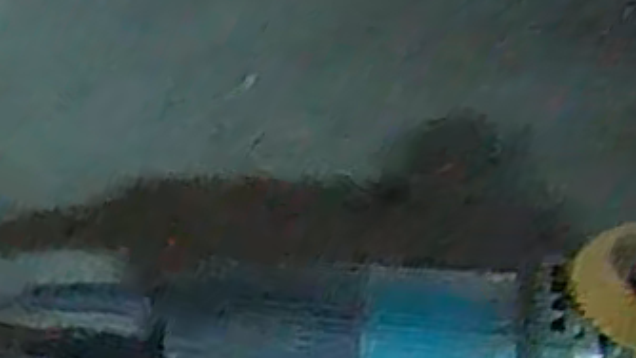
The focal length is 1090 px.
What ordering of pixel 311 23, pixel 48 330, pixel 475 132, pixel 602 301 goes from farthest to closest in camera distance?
pixel 475 132, pixel 311 23, pixel 48 330, pixel 602 301

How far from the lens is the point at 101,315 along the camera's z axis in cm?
51.4

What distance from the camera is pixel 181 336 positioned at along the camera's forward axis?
1.622ft

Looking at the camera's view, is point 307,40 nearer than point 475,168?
Yes

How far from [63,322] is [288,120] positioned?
0.271 meters

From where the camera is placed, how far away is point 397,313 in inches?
18.60

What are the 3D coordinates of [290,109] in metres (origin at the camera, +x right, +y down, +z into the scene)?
(-0.019, -0.047, 0.738)

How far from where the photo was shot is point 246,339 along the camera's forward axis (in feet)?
1.595

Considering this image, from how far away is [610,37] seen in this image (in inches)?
26.04

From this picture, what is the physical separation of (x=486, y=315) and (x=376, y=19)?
226 millimetres

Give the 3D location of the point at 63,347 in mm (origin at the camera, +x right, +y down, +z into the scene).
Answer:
(-122, 81, 515)

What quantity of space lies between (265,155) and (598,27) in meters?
0.248

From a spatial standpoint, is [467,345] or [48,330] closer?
[467,345]

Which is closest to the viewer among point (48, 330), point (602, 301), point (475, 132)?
point (602, 301)

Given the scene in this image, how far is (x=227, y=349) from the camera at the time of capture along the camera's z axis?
1.598 feet

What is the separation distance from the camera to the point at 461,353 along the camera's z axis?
1.509 feet

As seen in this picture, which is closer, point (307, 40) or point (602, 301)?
point (602, 301)

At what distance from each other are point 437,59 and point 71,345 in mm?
289

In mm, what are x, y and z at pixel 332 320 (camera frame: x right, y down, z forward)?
(6, 62, 475)

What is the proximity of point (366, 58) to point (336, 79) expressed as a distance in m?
0.029

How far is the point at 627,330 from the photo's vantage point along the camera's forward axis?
0.438 m

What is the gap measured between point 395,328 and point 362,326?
0.046 ft

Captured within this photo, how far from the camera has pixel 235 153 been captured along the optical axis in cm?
78.8
